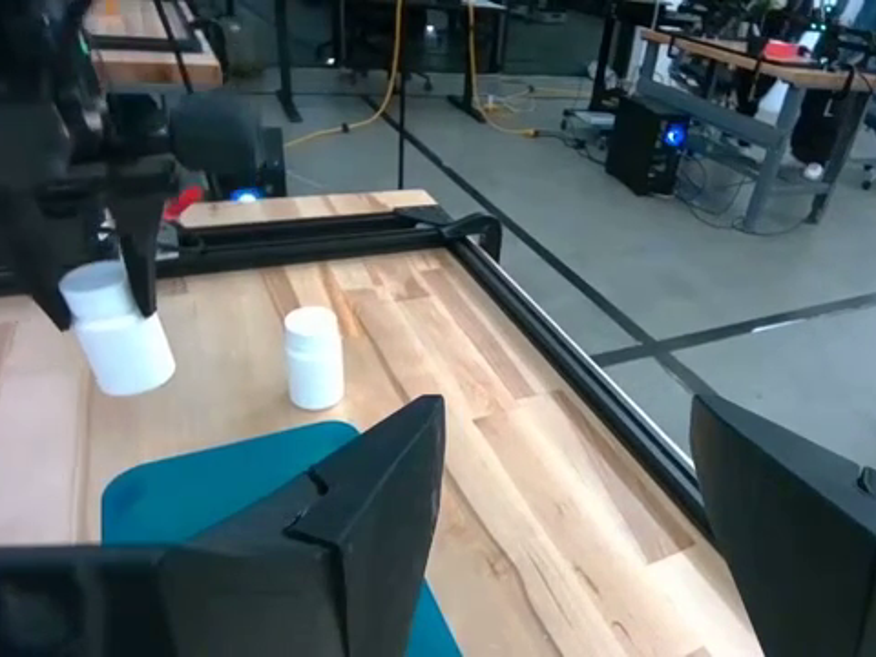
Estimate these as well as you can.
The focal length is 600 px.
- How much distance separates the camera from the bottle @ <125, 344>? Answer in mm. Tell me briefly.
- The bottle @ <125, 344> sits 327 mm from the camera.
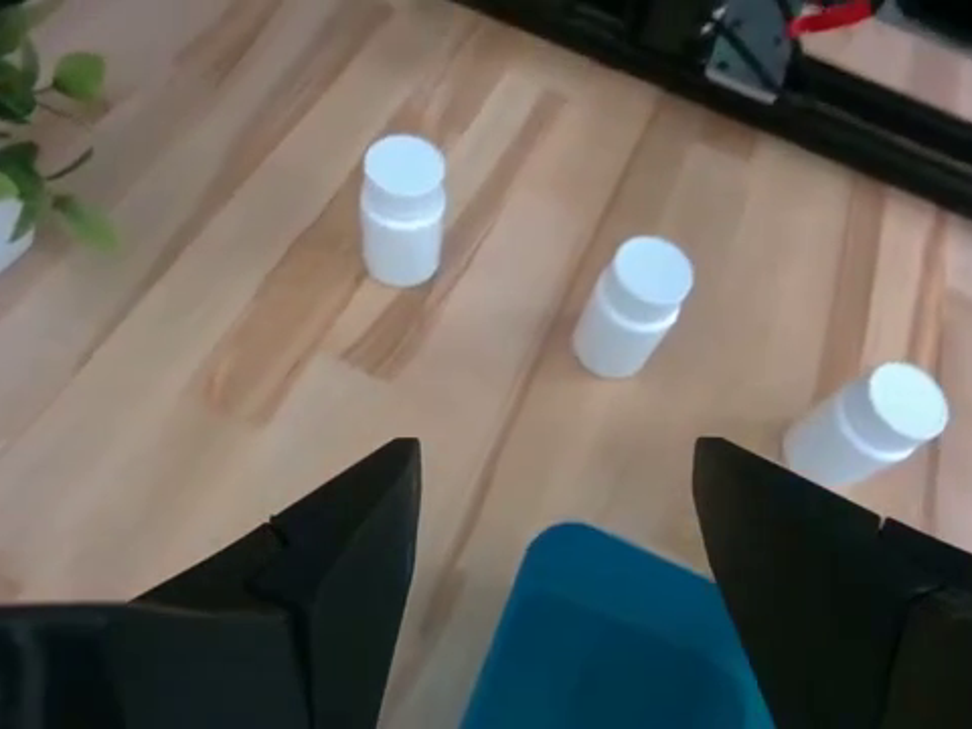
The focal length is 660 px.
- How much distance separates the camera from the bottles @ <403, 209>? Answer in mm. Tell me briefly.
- The bottles @ <403, 209> sits 292 mm from the camera.
